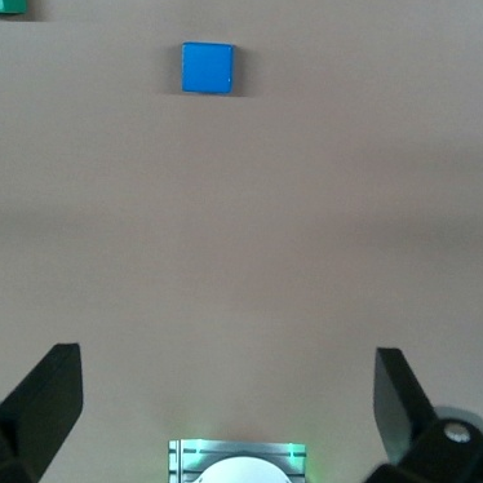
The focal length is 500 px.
The blue block located at (207, 61) — left of the gripper or not? (Y/N) Y.
Which direction along the image's vertical axis must the gripper shift to point at the blue block located at (207, 61)? To be aimed dead at the blue block located at (207, 61), I should move in my camera view up.
